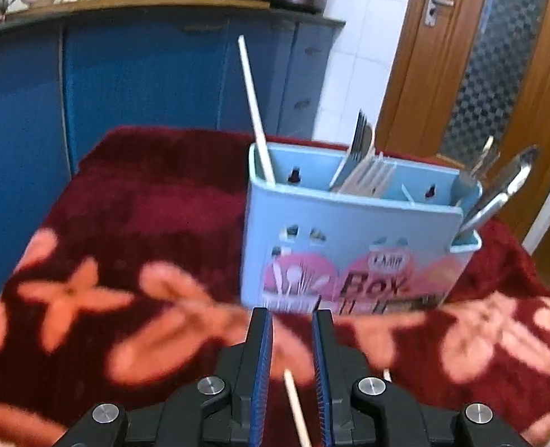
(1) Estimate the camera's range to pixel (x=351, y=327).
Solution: about 25.2 centimeters
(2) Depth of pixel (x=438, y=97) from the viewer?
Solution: about 129.0 centimeters
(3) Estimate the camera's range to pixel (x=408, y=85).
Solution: about 132.7 centimeters
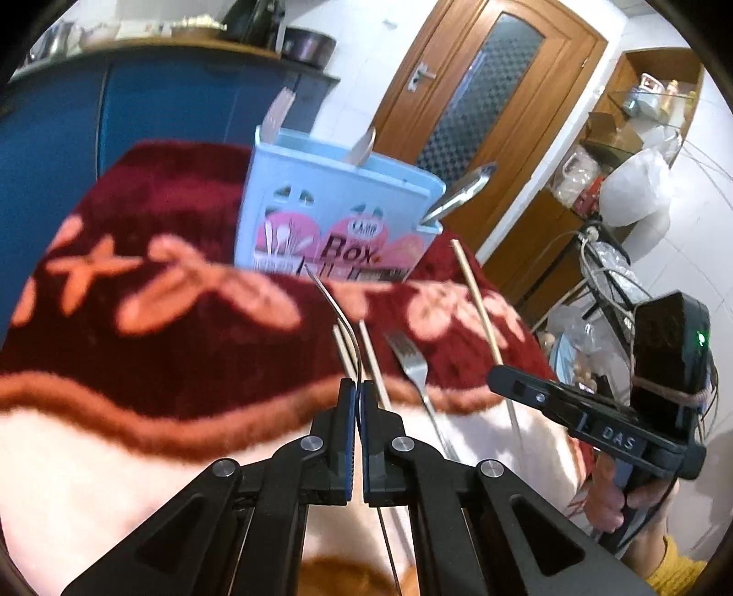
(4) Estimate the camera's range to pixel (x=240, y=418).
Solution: about 14.2 centimeters
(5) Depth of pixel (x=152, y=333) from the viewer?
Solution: about 14.7 centimeters
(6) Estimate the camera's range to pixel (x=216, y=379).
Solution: about 15.0 centimeters
